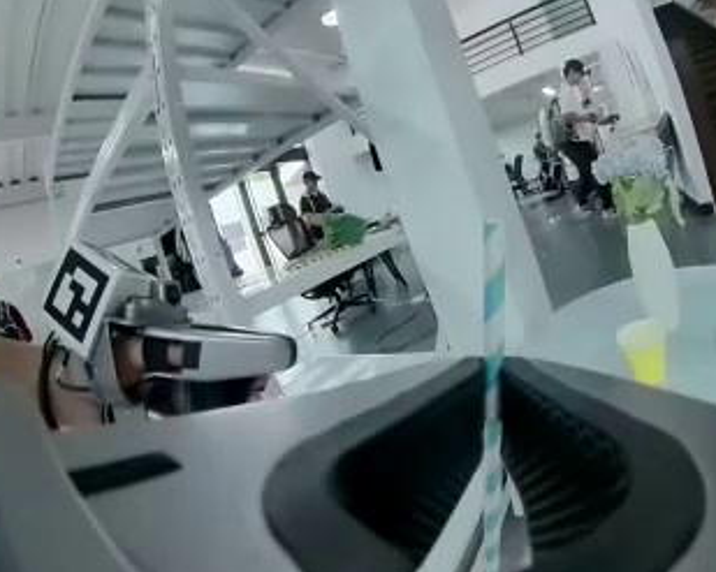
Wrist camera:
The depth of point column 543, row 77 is 392 centimetres.
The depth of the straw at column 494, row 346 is 10 centimetres.
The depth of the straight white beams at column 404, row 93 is 70 centimetres.
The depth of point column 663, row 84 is 146 centimetres.
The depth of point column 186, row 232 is 56 centimetres.
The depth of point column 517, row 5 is 366 centimetres.
